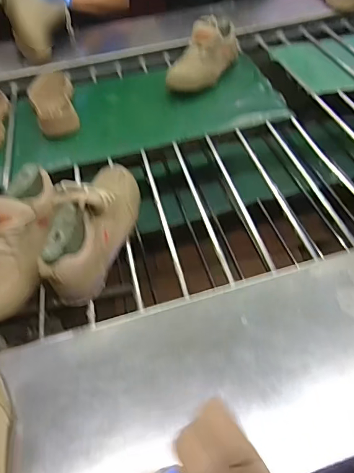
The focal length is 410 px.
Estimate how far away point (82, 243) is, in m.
0.60
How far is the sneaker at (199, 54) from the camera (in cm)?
104.0
